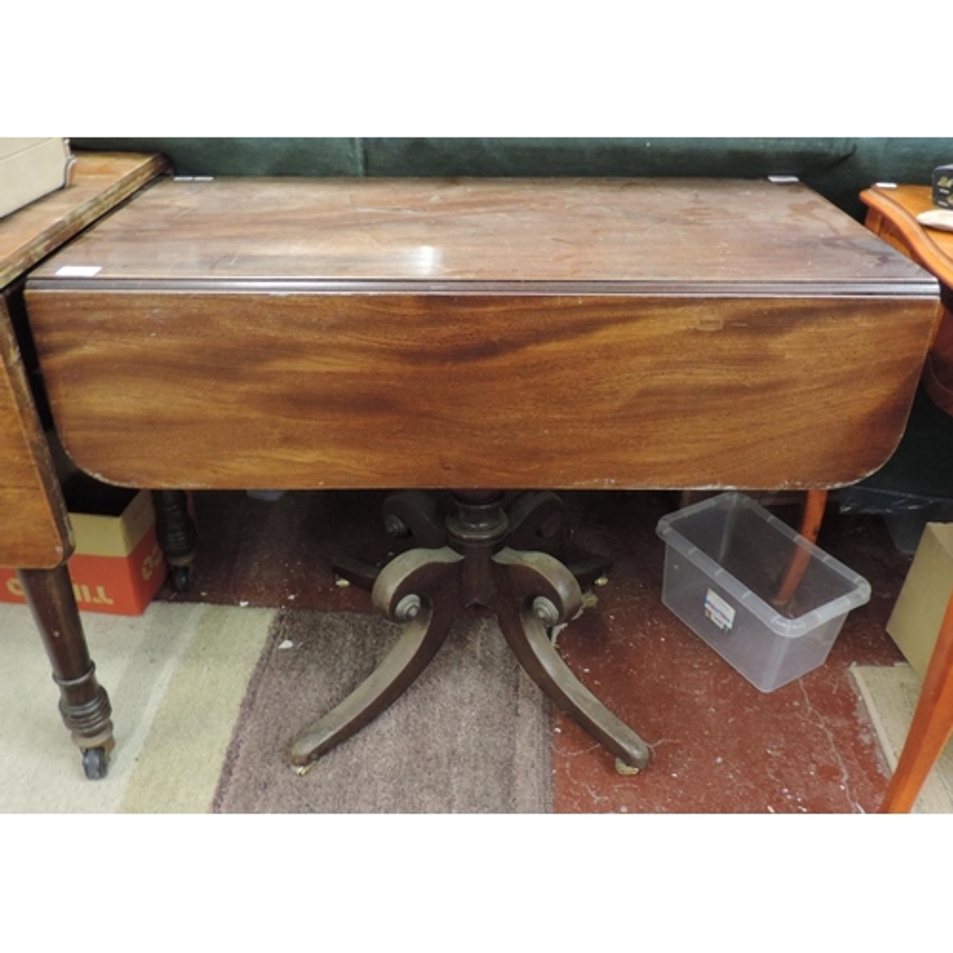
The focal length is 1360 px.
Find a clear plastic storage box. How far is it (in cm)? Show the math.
Position in the image: (755, 588)
Edge pixels: (664, 517), (830, 648)
Size in pixels = √((830 - 664)² + (648 - 517)²) = 211 px
True size ≈ 28.6 cm
Distance = focal length × true size / size in pixels = 1360 × 28.6 / 211 = 184.3 cm
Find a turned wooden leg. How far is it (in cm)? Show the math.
Position in the image: (71, 666)
Edge pixels: (42, 570), (103, 776)
Size in pixels = √((103 - 42)² + (776 - 570)²) = 215 px
True size ≈ 24.9 cm
Distance = focal length × true size / size in pixels = 1360 × 24.9 / 215 = 157.5 cm
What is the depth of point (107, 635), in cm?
183.5
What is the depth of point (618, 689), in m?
1.77
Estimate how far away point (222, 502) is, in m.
2.11
